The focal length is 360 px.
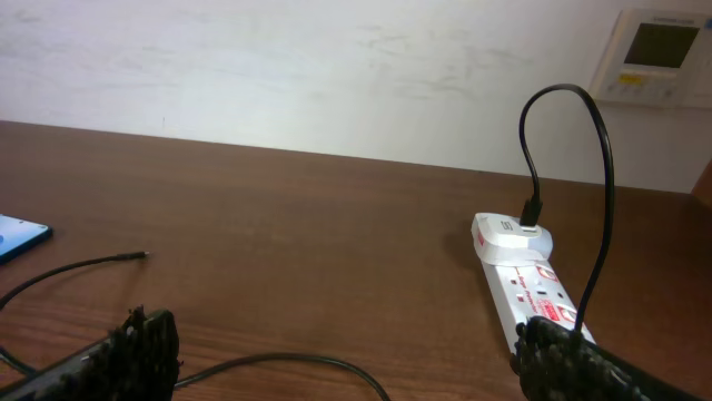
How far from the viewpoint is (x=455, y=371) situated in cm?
28.0

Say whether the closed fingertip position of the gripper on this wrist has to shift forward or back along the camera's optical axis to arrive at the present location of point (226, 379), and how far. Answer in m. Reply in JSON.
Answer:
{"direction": "forward", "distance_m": 0.164}

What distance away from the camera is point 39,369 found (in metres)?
0.25

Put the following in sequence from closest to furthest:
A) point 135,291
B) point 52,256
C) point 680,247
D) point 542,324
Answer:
point 542,324
point 135,291
point 52,256
point 680,247

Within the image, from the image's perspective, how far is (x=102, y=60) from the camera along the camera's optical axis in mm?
585

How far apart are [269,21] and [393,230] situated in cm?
36.1

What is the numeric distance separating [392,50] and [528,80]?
0.706 ft

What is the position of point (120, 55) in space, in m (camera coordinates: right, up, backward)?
(-0.376, 0.233, -0.579)

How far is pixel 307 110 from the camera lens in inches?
23.65

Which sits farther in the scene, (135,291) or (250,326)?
(135,291)

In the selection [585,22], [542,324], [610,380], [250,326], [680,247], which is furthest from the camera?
[585,22]

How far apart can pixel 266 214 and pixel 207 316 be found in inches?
6.66

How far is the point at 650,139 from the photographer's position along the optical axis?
581 mm

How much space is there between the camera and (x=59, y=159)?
536 millimetres

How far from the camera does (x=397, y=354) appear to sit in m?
0.29

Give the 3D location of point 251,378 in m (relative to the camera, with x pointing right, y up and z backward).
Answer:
(-0.073, -0.130, -0.261)

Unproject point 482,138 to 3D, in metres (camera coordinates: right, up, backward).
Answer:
(0.216, 0.101, -0.602)

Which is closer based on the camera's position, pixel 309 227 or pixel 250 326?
pixel 250 326

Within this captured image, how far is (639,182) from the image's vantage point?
61.7 cm

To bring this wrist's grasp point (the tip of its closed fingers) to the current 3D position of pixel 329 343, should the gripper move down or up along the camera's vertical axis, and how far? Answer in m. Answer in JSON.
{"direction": "down", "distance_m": 0.082}

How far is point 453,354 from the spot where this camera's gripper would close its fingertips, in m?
0.23

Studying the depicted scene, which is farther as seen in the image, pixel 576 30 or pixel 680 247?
pixel 576 30

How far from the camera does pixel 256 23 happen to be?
54.0cm

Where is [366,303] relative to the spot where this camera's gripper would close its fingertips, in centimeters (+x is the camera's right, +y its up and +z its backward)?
(1.3, -6.2, -24.1)

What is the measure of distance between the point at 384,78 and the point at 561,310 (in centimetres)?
40.4

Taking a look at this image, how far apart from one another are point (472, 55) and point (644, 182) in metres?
0.38

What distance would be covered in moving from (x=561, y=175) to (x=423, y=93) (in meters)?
0.28
